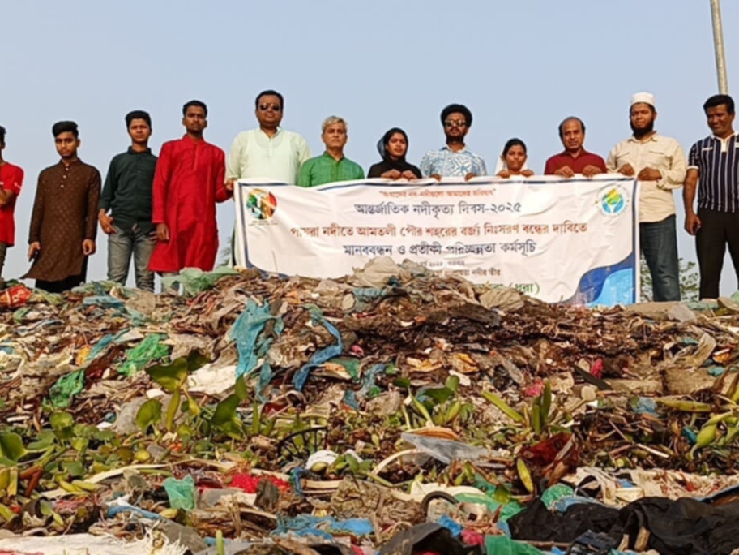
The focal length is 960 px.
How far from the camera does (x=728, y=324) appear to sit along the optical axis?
6622 mm

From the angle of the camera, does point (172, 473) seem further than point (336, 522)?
Yes

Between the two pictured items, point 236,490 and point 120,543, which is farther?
point 236,490

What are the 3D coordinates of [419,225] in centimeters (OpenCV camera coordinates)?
(44, -45, 832)

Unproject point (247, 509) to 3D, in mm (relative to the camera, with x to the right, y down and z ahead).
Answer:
(-392, 749, 3109)

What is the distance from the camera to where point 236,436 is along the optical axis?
4211 mm

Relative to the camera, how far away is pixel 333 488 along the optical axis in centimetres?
350

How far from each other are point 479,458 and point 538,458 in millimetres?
262

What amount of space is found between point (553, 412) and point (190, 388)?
2.42m

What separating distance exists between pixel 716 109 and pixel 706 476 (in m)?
4.99

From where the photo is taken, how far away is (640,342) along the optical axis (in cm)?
632

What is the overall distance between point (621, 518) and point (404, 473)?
1.10 meters

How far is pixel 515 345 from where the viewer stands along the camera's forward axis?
6.19 metres

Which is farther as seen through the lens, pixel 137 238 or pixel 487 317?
pixel 137 238

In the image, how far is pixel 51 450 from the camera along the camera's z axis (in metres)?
3.99

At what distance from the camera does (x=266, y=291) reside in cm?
703

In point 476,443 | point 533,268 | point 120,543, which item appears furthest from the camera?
point 533,268

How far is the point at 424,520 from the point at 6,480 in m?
1.47

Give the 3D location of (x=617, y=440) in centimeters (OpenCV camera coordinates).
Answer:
(103, 68, 390)

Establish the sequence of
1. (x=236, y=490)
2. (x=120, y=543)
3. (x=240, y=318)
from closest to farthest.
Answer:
(x=120, y=543) → (x=236, y=490) → (x=240, y=318)

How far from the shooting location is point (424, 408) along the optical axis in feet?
15.0

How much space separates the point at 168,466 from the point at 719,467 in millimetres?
2210

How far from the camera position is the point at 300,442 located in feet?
13.8
